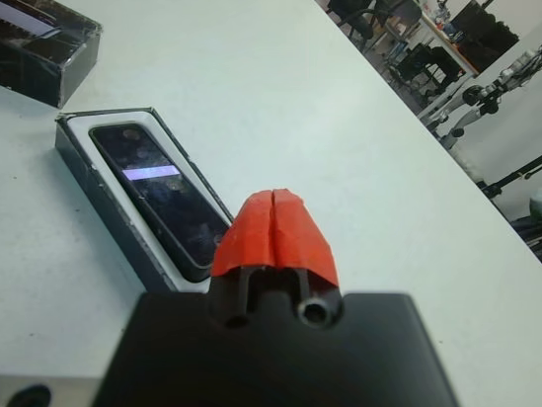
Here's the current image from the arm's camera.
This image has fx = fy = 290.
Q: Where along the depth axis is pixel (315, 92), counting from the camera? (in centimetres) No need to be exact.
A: 37 centimetres
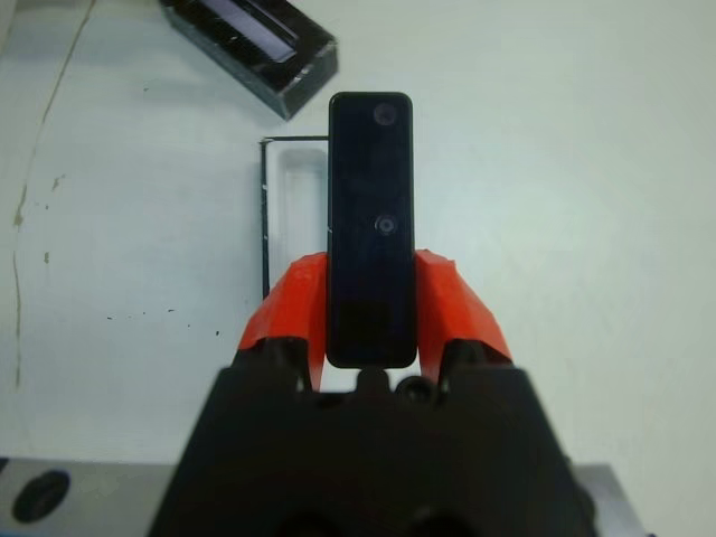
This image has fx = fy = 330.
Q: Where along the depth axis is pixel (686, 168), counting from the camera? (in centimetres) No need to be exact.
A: 24 centimetres
